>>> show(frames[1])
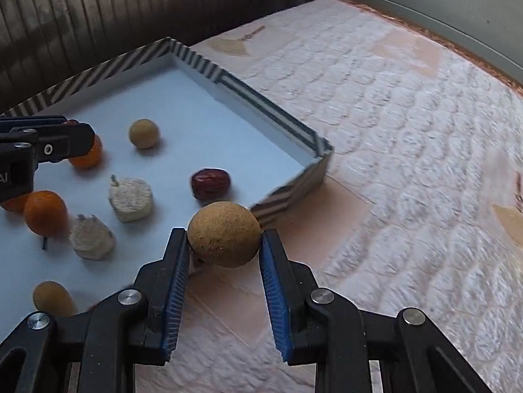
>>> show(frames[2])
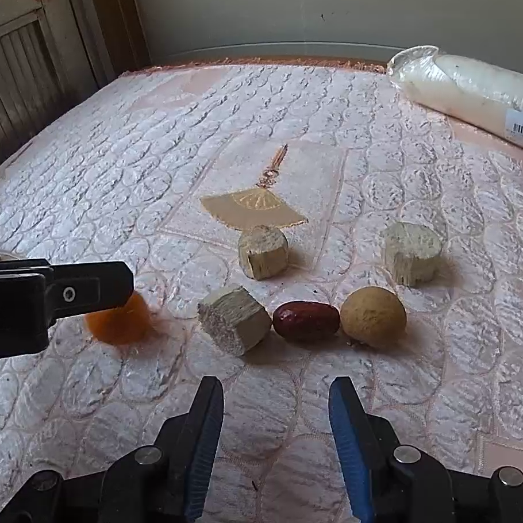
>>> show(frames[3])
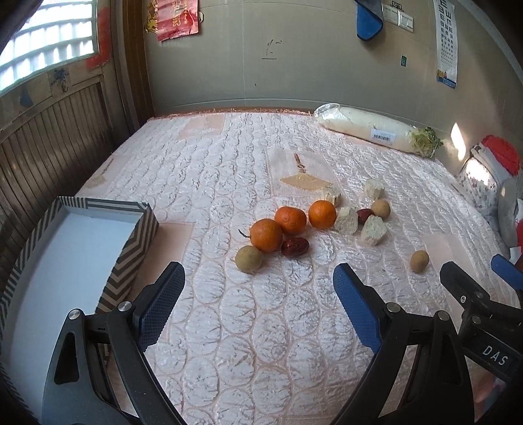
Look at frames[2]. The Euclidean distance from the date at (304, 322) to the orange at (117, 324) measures 0.09 m.
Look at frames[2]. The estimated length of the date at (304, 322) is 0.03 m.
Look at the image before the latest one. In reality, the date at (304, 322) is 0.02 m wide.
